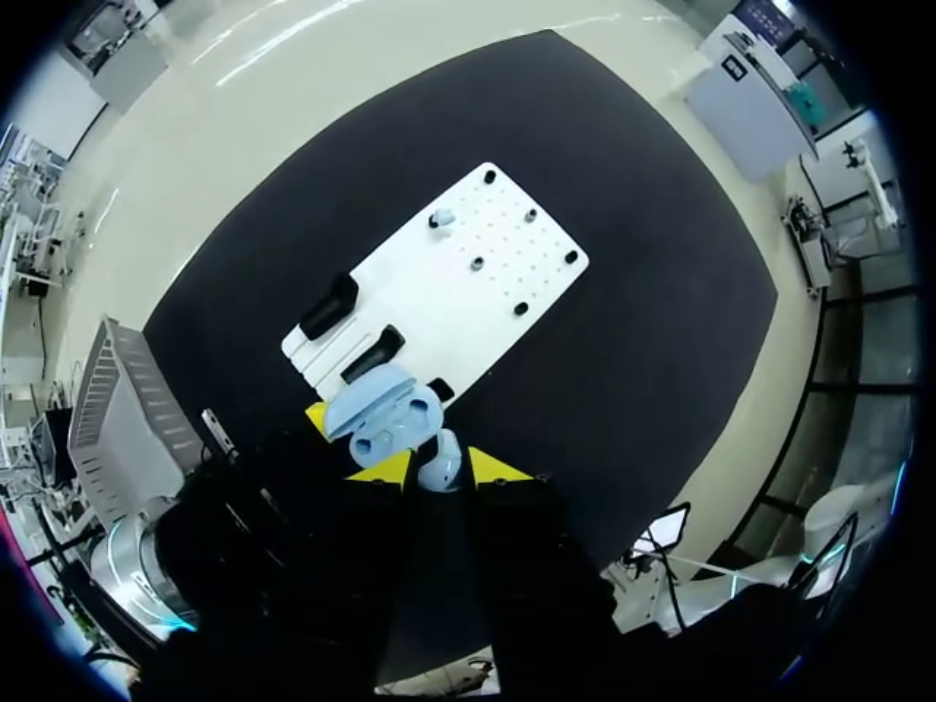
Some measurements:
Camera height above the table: 28.9 cm
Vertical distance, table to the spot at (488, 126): 0.0 cm
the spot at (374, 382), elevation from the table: 15.7 cm
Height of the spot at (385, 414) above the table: 15.2 cm
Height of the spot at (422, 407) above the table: 14.8 cm
